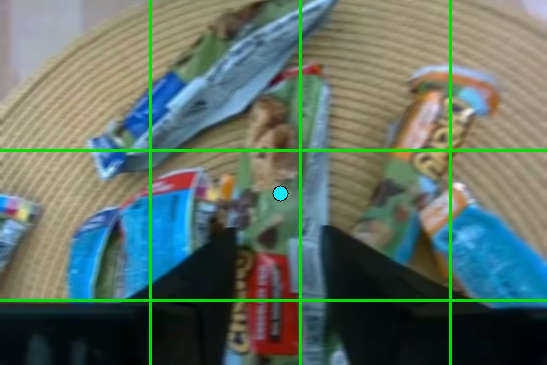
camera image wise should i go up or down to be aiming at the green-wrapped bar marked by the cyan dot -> Up
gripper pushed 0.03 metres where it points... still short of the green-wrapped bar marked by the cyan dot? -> No
